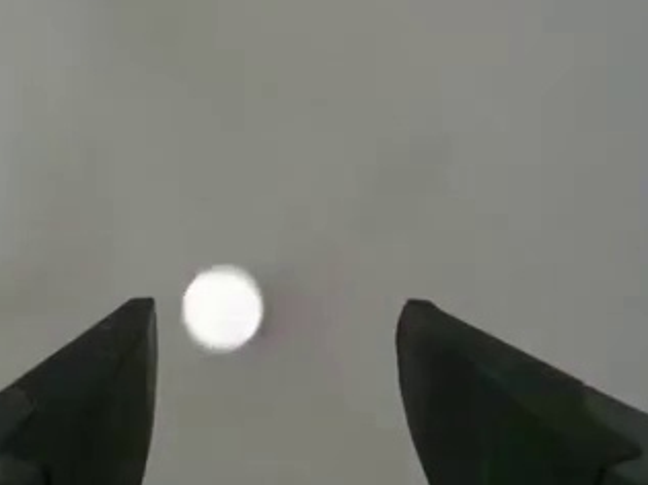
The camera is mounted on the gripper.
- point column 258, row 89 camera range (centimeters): 29.2
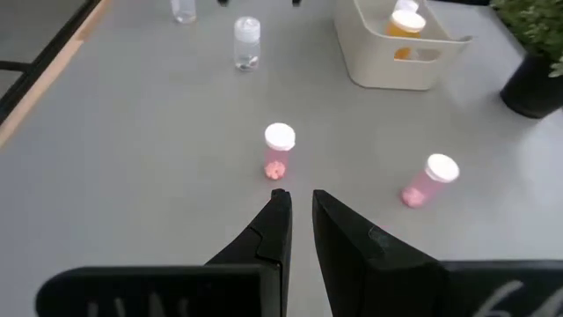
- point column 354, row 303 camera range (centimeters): 6.5
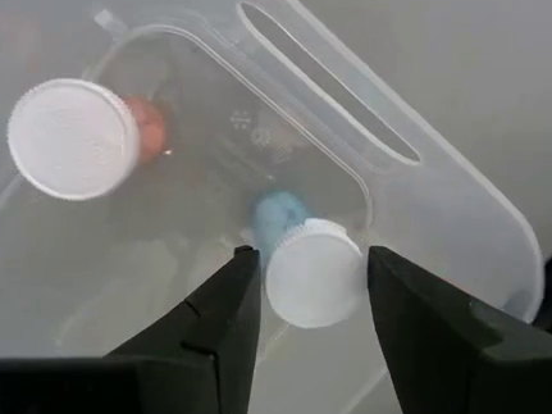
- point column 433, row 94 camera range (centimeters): 15.4
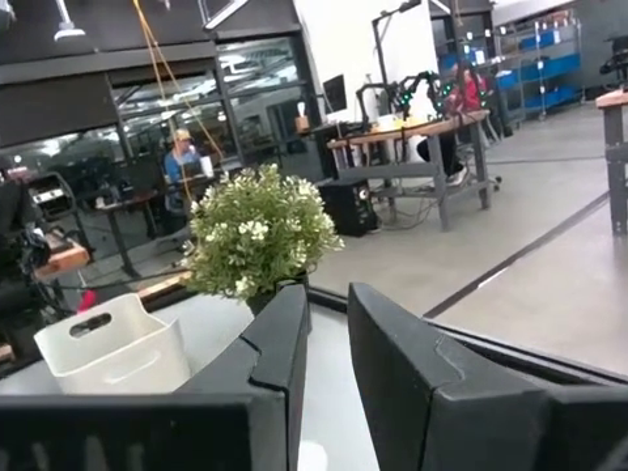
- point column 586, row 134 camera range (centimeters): 506.7
